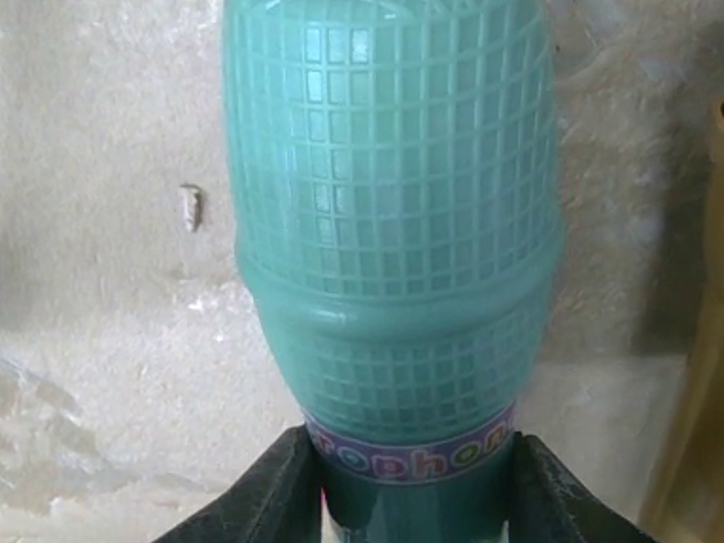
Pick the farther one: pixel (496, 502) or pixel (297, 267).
That would be pixel (496, 502).

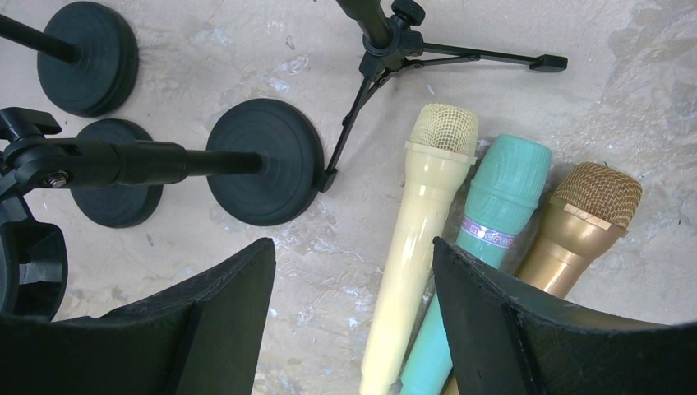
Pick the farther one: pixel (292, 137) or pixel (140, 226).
That would be pixel (140, 226).

